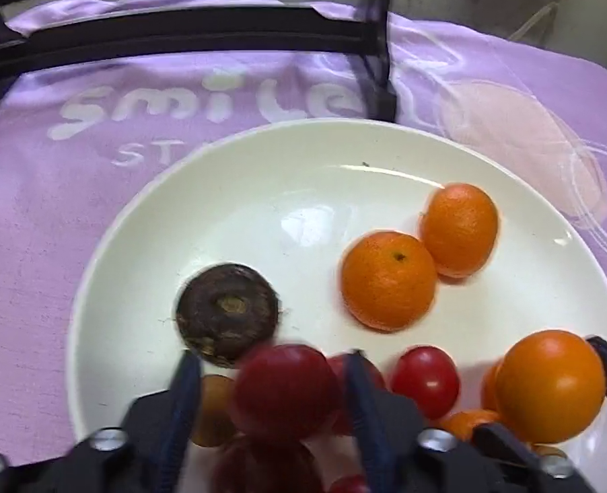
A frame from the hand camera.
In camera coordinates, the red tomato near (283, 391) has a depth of 10.5 centimeters.
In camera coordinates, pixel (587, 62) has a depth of 43.9 centimeters.
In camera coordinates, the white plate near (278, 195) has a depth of 22.4 centimeters.
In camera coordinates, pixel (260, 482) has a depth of 10.6 centimeters.
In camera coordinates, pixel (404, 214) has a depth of 22.9 centimeters.
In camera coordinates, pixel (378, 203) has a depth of 23.1 centimeters.
